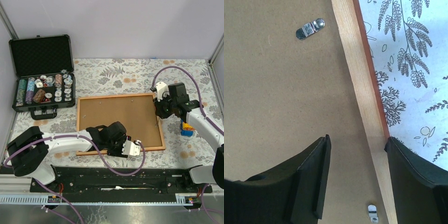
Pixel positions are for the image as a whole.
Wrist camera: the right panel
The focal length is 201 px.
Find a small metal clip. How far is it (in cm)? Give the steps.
Pixel: (309, 29)
Edges: (296, 36), (324, 20)
Apparent size = sqrt((324 - 296)^2 + (36 - 20)^2) = 32 px
True size ≈ 2.4 cm
Distance from the camera = focal length * true size / apparent size = 201 * 2.4 / 32 = 15.1 cm
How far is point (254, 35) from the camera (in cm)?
16.1
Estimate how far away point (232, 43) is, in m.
0.168
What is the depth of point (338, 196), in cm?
19.1
